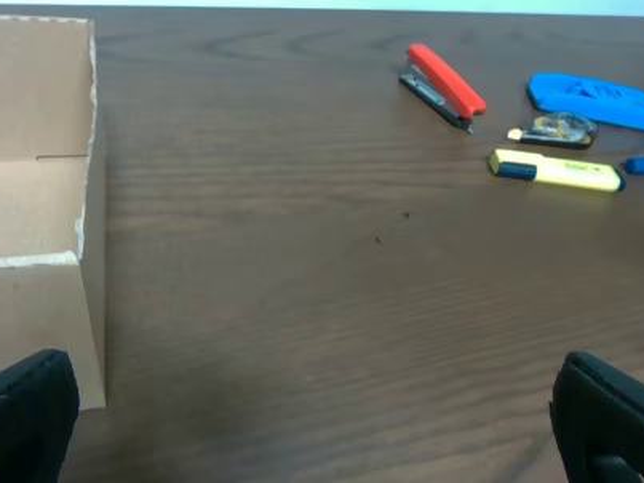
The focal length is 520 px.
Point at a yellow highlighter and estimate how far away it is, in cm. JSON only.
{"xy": [524, 165], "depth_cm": 42.3}
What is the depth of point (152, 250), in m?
0.308
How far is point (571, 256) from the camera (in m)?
0.369
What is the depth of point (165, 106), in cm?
42.6
